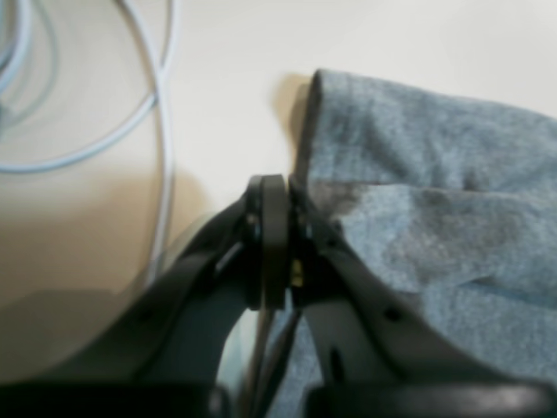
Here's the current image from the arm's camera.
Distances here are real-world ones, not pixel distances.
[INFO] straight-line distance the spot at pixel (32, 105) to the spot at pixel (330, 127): 139 mm.
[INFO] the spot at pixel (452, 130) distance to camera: 150 mm.
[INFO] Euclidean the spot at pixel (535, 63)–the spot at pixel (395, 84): 86 mm.
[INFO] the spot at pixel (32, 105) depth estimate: 144 mm.
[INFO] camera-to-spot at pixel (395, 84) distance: 147 mm.
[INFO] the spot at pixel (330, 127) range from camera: 145 mm.
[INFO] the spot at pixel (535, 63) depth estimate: 167 mm.
